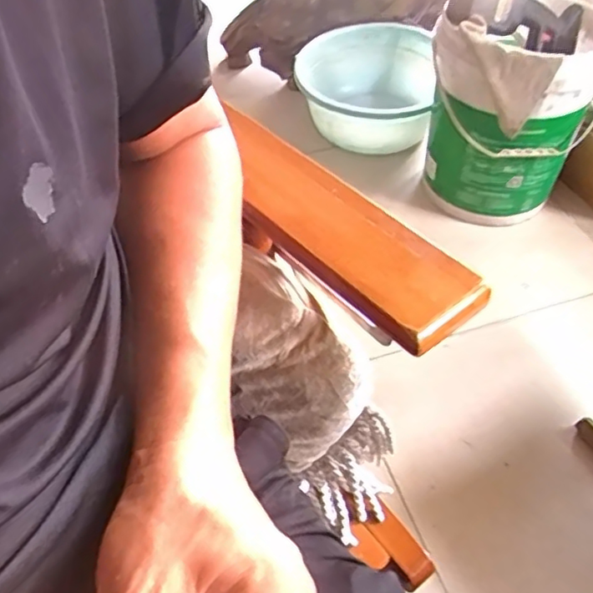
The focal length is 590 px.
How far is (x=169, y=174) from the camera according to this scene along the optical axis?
34.8 cm

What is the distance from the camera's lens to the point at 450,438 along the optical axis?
91.7cm

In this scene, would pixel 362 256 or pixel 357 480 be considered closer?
pixel 362 256

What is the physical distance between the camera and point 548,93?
38.82 inches

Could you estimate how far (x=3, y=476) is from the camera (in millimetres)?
212

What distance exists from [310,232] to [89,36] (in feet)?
0.690

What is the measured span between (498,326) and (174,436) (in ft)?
2.999

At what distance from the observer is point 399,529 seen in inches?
20.01

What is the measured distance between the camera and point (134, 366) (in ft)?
0.993

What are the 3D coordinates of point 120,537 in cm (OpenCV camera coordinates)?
(-7.1, 9.7, 23.4)

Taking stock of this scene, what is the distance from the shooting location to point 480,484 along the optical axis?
87.8cm

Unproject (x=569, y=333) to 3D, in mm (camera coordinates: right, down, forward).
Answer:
(503, 69, 1108)

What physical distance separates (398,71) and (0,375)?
1.420 meters

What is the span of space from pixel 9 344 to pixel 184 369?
0.293 ft

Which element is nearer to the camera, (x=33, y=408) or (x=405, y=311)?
(x=33, y=408)

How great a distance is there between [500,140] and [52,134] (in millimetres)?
975

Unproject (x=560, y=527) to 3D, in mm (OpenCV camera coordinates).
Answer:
(368, 323, 831)

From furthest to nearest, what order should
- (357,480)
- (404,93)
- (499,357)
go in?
(404,93) > (499,357) > (357,480)

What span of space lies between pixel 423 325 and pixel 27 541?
234 millimetres

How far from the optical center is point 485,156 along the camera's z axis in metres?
1.077

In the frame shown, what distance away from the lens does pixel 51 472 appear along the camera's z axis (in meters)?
0.226

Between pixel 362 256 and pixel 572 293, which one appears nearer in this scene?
pixel 362 256

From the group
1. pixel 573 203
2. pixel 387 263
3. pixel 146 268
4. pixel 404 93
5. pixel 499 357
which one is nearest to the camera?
pixel 146 268
